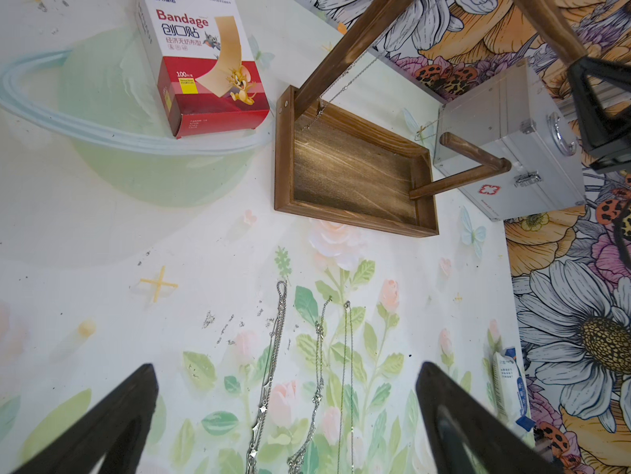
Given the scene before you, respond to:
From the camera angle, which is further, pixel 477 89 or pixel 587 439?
pixel 587 439

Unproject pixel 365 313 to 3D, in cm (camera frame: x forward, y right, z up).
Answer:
(40.0, 7.0, -10.4)

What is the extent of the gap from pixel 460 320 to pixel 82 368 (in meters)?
0.58

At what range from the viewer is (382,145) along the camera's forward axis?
0.47 metres

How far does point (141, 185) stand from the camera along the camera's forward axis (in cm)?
24.9

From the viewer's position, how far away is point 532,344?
73.0 cm

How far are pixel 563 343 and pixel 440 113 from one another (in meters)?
0.58

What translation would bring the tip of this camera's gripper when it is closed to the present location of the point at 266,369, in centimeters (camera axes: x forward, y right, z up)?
(20.1, -4.7, -9.1)

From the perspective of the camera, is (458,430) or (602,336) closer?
(458,430)

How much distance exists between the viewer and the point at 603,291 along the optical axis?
650 millimetres

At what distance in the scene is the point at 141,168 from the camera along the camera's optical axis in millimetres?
251

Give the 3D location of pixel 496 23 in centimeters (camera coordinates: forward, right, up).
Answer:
(51.5, 33.1, 36.9)

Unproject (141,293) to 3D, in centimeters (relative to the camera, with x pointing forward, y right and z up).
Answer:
(23.6, -16.4, -4.9)

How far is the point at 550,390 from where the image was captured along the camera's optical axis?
0.69 meters

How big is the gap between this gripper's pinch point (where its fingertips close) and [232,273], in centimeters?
21.2

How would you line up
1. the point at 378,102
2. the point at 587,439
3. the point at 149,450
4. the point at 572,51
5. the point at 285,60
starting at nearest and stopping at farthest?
the point at 149,450 < the point at 572,51 < the point at 285,60 < the point at 378,102 < the point at 587,439

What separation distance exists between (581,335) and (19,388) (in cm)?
95.3

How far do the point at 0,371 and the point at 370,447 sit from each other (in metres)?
0.39

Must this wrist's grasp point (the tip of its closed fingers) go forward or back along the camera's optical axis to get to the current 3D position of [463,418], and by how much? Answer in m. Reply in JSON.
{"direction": "back", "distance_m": 0.018}

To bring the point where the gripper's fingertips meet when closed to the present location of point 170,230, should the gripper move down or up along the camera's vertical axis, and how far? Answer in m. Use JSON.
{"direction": "up", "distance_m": 0.054}

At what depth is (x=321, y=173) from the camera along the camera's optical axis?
0.39 meters

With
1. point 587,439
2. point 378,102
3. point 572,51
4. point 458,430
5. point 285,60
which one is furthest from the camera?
point 587,439

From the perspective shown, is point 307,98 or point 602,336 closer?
point 307,98

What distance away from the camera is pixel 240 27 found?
29.4cm

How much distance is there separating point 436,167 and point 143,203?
0.55 m

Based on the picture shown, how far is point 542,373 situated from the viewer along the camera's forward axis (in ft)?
2.32

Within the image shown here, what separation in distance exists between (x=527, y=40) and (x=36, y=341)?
84.7cm
